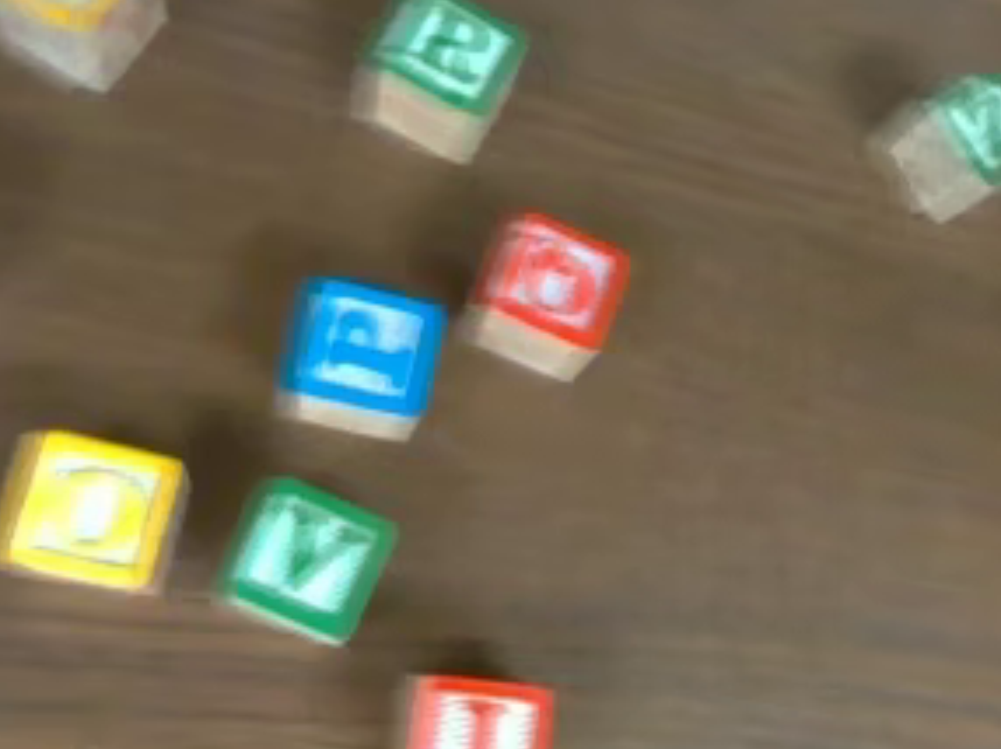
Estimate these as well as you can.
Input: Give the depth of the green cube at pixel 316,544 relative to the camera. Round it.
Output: Looks like 27 centimeters.
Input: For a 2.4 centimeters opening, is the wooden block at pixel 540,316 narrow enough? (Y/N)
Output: N
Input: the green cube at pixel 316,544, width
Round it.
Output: Best guess: 3 centimeters.
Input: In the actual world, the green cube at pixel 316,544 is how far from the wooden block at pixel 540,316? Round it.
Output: Just about 8 centimeters.
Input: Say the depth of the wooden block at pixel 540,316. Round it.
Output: Roughly 30 centimeters from the viewpoint.
